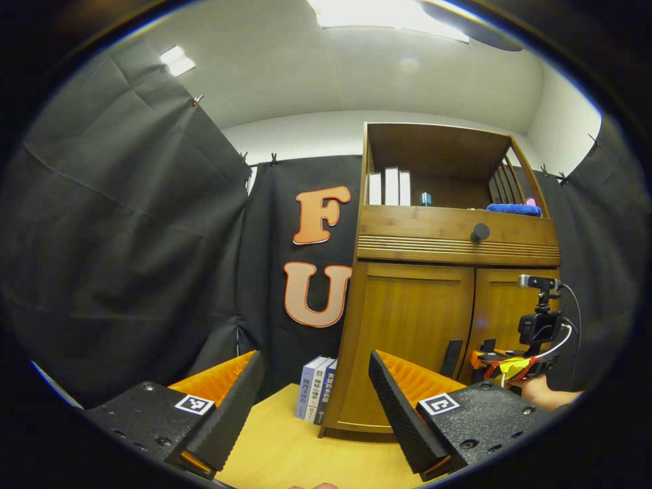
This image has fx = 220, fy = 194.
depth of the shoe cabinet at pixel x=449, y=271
It's 41.3 centimeters away.
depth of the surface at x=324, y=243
It's 94.8 centimeters away.
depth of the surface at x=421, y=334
It's 39.6 centimeters away.
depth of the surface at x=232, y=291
It's 91.3 centimeters away.
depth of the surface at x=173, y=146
It's 60.9 centimeters away.
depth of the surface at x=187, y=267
It's 70.3 centimeters away.
